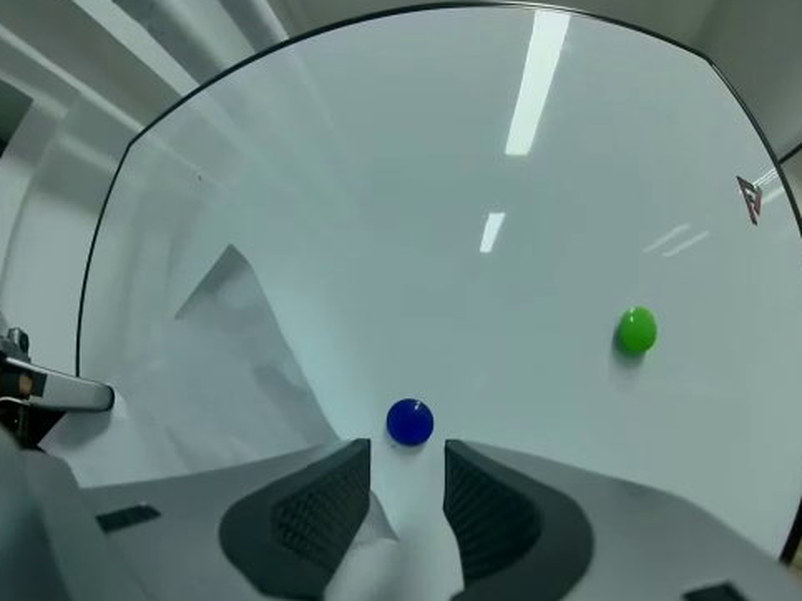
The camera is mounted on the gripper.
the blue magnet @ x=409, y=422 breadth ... 2.8 cm.
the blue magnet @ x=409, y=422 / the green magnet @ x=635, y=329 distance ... 16.0 cm.
